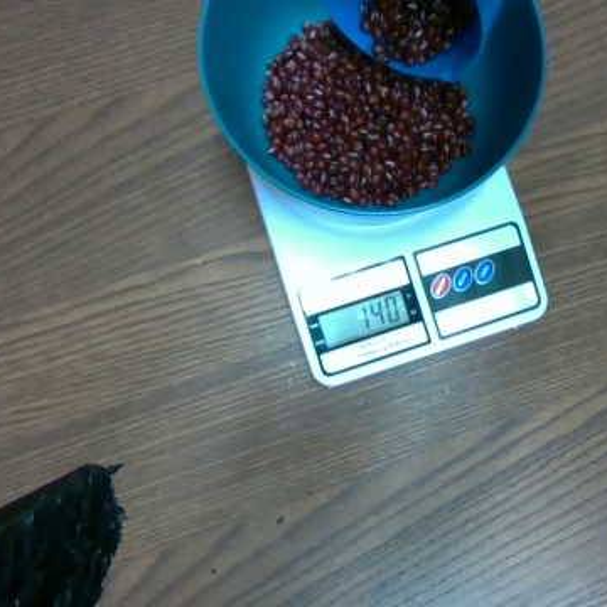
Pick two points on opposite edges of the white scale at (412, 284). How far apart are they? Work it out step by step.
Actual size: about 15.2 cm
Edges: (284, 281), (519, 209)
Size in the image = sqrt((519 - 284)^2 + (281 - 209)^2) = 246 px
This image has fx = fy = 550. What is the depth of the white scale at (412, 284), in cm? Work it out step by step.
Depth = focal length * actual size / size in the image = 550 * 15.2 / 246 = 34.0 cm
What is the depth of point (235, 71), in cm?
29.1
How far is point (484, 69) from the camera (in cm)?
32.0
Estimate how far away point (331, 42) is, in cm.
31.6
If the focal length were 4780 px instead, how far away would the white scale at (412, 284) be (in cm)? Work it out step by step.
Depth = focal length * actual size / size in the image = 4780 * 15.2 / 246 = 295.3 cm
